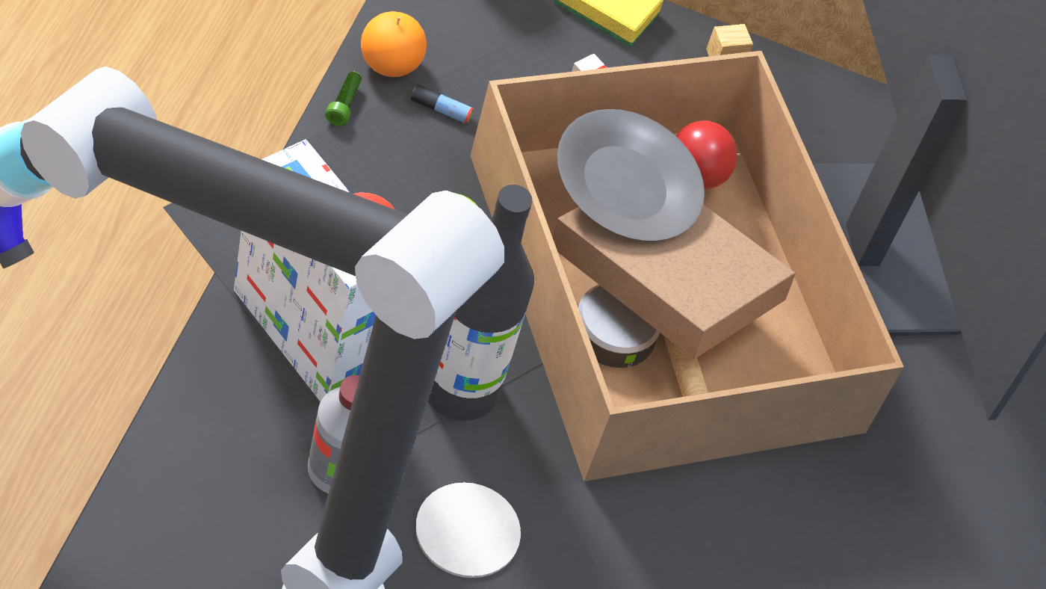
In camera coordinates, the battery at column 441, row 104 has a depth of 2.34m.
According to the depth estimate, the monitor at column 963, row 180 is 2.12m from the camera.
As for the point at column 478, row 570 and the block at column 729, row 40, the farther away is the block at column 729, row 40.
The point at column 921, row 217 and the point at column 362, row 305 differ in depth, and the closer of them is the point at column 362, row 305.
